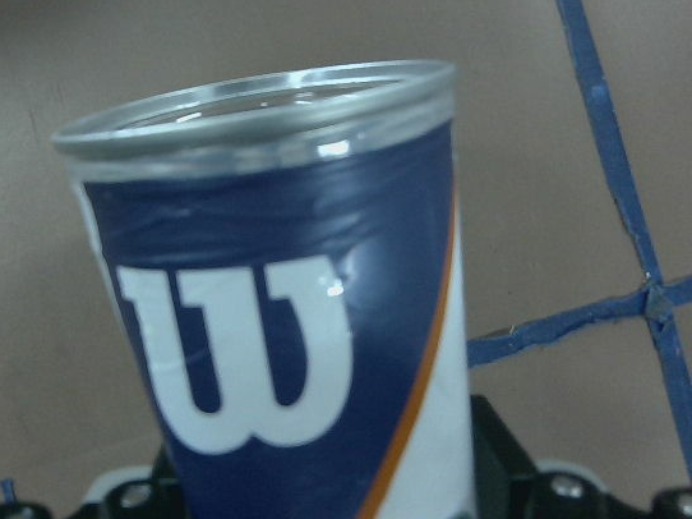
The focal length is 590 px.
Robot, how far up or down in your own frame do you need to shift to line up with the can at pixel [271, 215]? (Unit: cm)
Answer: 6.4 cm up.
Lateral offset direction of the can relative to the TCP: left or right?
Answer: Left.
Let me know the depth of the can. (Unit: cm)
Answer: 9.7 cm.
